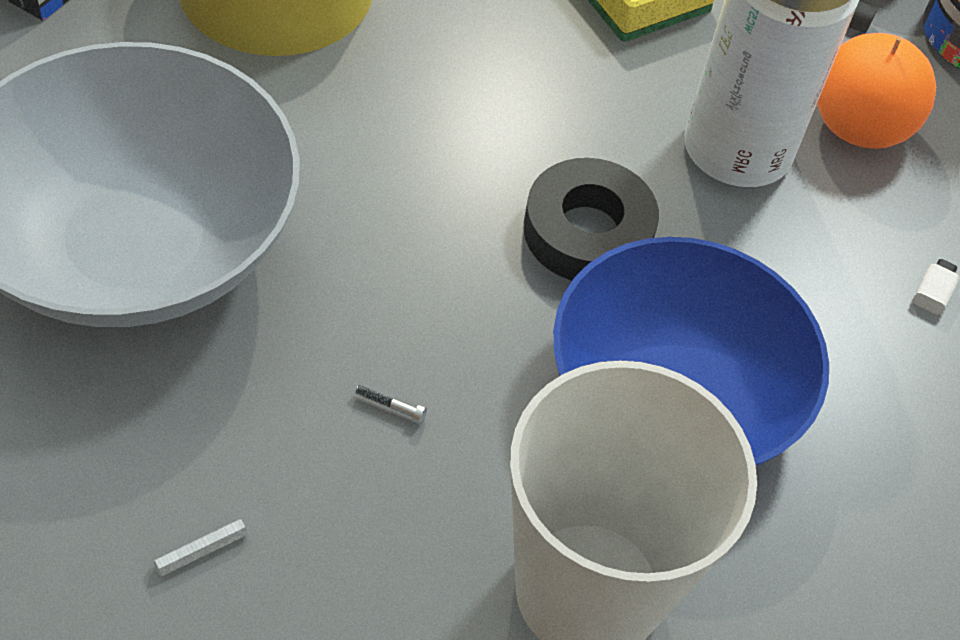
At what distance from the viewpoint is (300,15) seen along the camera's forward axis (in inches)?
29.59

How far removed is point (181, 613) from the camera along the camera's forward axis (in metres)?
0.59

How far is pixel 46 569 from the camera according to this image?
0.59 meters

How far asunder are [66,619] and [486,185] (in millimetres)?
304

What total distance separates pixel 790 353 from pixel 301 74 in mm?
307

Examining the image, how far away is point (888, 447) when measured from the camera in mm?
662

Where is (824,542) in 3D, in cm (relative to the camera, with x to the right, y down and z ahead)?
(15.6, 10.1, 63.0)

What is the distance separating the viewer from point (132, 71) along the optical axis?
2.306ft

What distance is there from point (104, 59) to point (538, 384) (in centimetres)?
27.1

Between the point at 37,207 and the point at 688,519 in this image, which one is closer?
the point at 688,519

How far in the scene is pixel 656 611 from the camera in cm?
53.1

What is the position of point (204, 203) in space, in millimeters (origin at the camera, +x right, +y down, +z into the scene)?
(-140, -59, 704)

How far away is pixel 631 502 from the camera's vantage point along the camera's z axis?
60.0 cm

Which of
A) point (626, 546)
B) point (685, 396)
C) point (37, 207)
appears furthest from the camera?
point (37, 207)

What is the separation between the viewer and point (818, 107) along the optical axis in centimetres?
76.0

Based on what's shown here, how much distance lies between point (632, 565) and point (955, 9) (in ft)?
1.27

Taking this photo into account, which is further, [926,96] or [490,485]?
[926,96]
